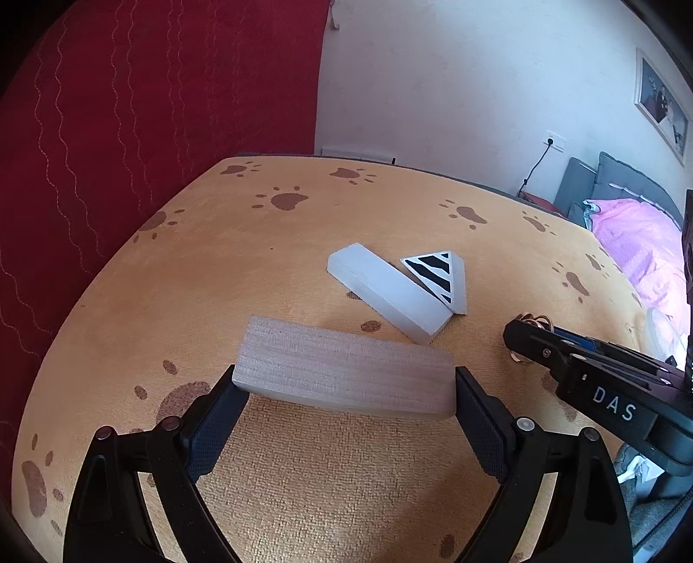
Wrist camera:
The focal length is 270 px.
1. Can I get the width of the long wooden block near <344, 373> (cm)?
3.0 centimetres
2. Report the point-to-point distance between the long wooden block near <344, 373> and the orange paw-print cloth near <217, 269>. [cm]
14.3 centimetres
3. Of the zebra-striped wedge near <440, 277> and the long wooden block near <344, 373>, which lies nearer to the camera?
the long wooden block
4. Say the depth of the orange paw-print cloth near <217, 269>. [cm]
18.7 centimetres
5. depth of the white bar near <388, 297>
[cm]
16.5 centimetres
